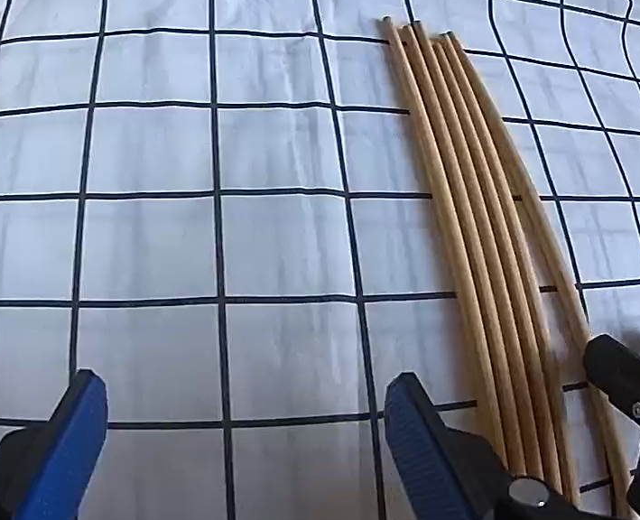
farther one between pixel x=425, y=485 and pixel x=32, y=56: Pixel x=32, y=56.
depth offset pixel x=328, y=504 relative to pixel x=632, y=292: -6 cm.
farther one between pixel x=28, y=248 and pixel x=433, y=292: Pixel x=433, y=292.
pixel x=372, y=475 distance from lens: 16 cm.
